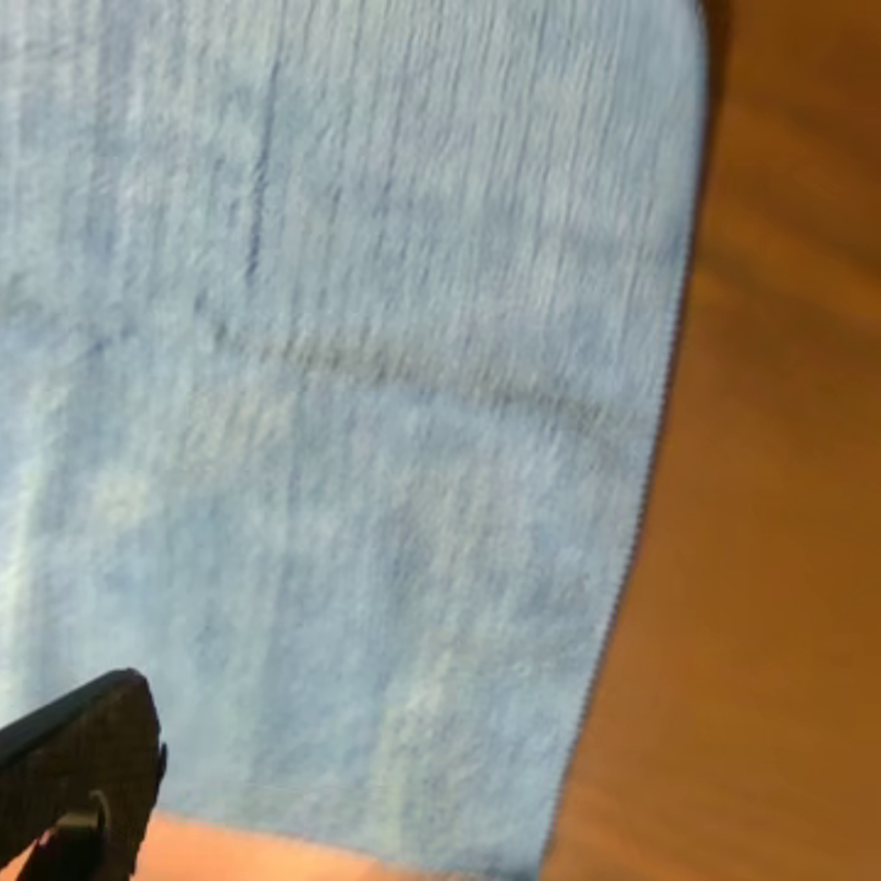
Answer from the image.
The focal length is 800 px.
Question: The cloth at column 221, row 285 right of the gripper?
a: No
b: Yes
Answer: a

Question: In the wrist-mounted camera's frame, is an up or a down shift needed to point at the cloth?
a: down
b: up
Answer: b

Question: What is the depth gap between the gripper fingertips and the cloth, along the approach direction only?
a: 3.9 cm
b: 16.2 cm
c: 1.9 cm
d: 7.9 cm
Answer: b

